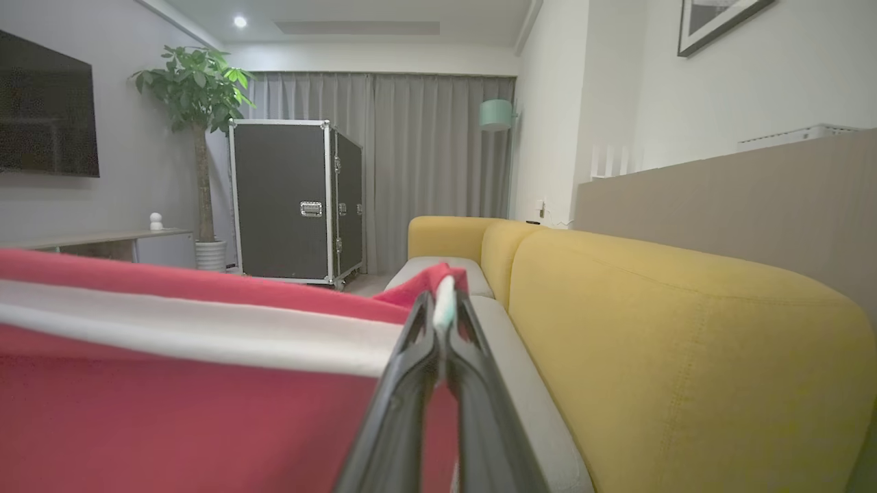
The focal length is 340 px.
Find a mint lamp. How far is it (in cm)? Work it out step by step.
Position in the image: (497, 113)
Opposite edges: (478, 114), (513, 116)
Size in pixels = √((513 - 478)² + (116 - 114)²) = 35 px
Actual size ≈ 29.4 cm
Distance from the camera = focal length × actual size / size in pixels = 340 × 29.4 / 35 = 285.6 cm
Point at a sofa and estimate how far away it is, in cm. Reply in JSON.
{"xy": [685, 329], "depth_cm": 43.6}
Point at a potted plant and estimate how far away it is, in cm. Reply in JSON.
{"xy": [195, 90], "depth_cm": 261.0}
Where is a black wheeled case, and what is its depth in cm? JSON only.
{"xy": [294, 199], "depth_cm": 242.0}
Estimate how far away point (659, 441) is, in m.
0.448
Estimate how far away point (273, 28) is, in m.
3.005
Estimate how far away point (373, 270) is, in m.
3.600
